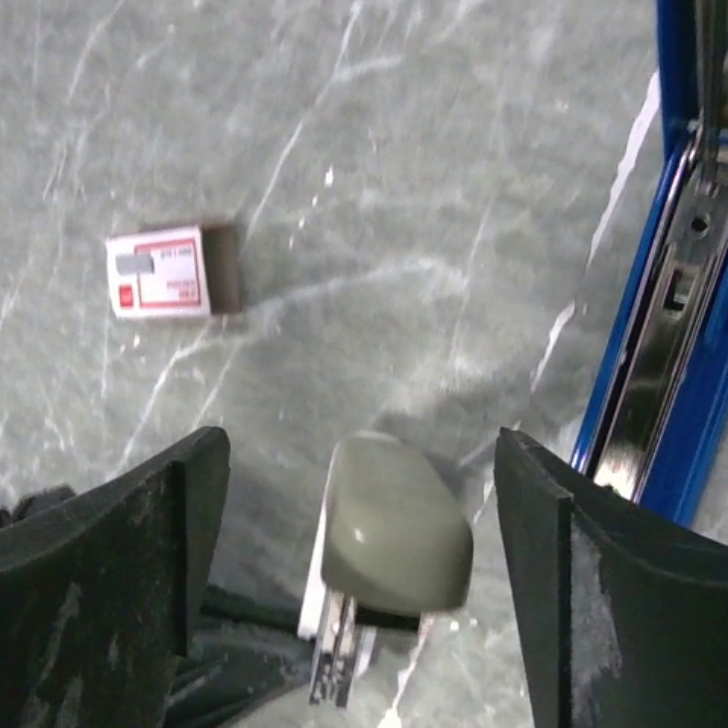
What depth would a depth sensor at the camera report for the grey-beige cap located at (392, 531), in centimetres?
12.5
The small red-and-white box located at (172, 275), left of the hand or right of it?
left
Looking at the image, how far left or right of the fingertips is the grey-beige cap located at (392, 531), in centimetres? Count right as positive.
+0.7
